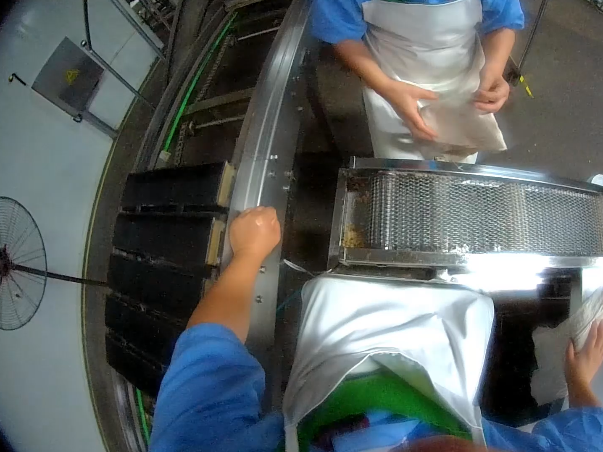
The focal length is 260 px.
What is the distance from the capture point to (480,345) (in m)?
0.42

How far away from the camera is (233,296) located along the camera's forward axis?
0.36 meters

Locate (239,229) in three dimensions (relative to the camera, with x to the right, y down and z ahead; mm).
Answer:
(-104, 6, 422)

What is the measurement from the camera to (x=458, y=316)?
476mm

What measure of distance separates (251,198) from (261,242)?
10.9cm

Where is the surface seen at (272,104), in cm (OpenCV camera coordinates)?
(-7.3, -27.9, 54.7)

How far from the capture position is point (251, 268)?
1.326ft

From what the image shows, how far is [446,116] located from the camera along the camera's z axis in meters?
0.46

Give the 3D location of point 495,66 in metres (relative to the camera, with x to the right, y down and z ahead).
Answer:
(0.394, -0.347, 0.348)

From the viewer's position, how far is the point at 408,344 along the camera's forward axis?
1.520 feet

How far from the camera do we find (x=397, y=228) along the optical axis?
45.5cm

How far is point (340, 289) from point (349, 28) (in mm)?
621

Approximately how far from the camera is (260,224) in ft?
1.42

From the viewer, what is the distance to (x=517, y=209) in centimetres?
37.4
